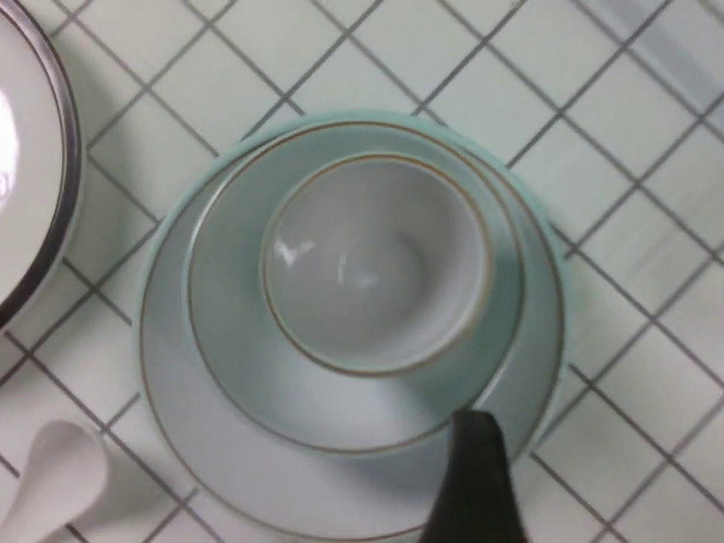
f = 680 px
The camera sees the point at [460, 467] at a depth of 9.2 centimeters.
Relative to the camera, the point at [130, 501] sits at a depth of 29.6 centimeters.
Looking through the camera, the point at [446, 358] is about 25.9 centimeters away.
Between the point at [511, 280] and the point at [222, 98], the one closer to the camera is the point at [511, 280].
